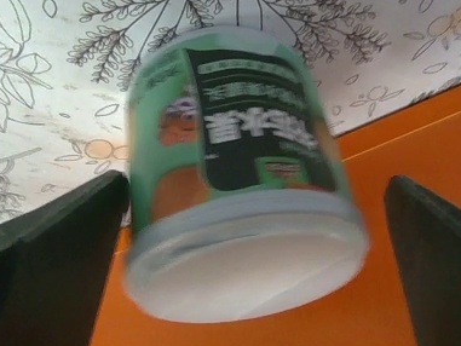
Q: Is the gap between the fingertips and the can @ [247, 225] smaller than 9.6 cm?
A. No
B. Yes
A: B
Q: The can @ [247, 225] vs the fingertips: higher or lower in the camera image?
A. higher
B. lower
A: B
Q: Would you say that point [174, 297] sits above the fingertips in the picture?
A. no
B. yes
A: A
